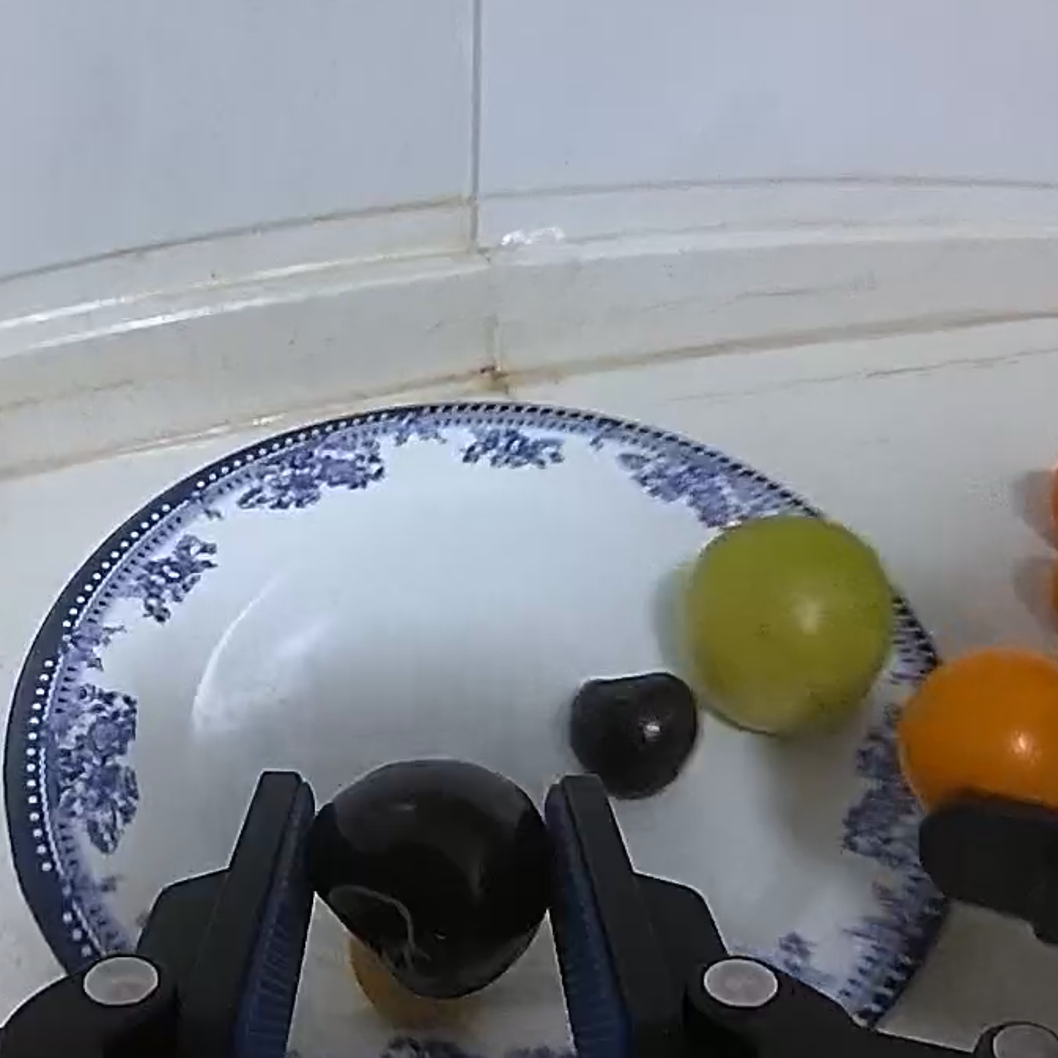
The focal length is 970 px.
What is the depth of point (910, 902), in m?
0.168
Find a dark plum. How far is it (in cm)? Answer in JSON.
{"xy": [429, 874], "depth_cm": 10.6}
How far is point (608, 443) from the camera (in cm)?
28.3
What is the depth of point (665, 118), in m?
0.296
